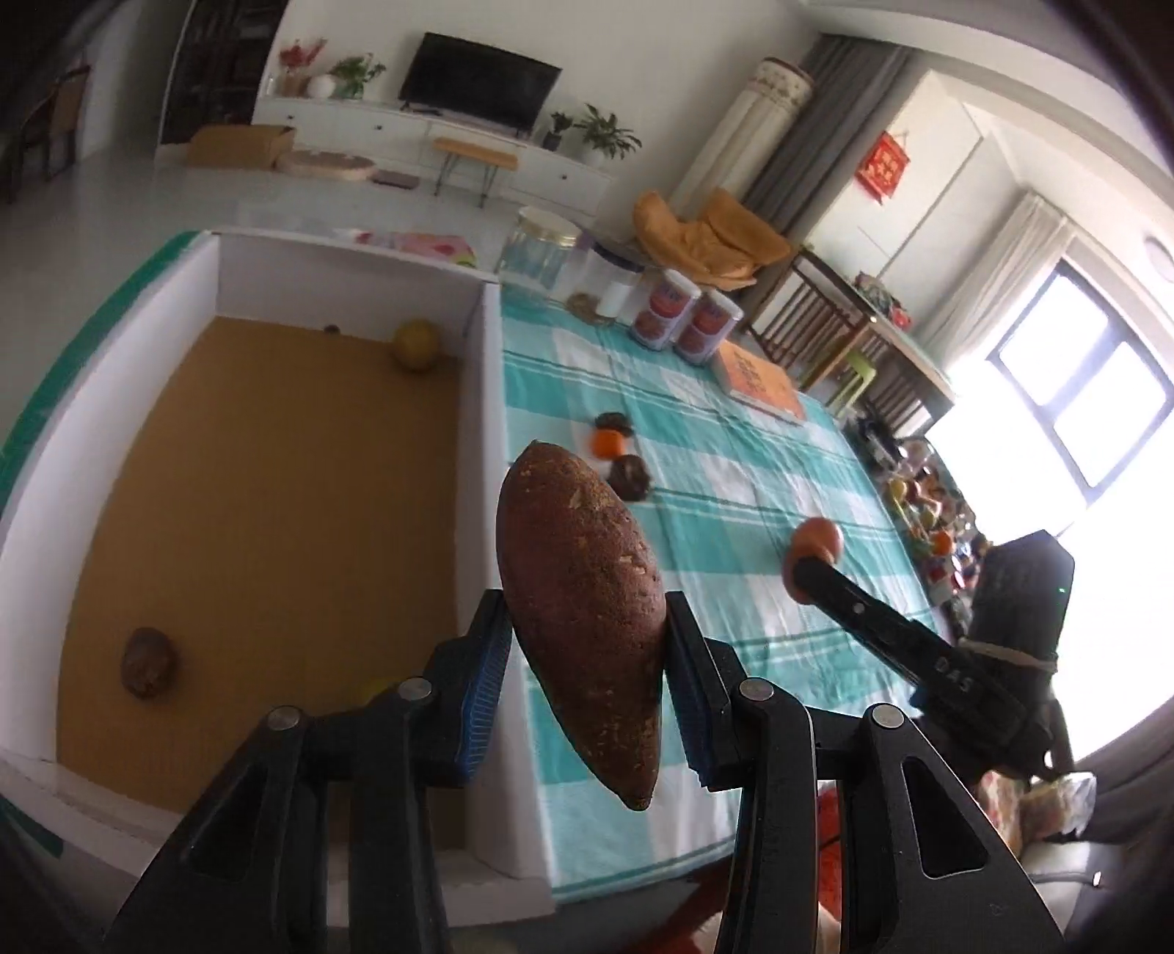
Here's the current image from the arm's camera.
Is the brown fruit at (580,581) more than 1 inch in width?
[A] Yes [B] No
[A]
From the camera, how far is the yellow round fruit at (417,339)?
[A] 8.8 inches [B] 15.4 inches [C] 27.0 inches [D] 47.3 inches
[B]
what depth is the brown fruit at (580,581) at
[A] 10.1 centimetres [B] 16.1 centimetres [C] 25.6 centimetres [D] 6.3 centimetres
[A]
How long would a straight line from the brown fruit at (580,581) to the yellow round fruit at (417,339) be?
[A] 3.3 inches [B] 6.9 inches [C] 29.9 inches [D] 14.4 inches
[D]
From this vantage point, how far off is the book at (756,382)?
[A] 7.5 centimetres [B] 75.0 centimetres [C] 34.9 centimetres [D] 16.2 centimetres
[B]
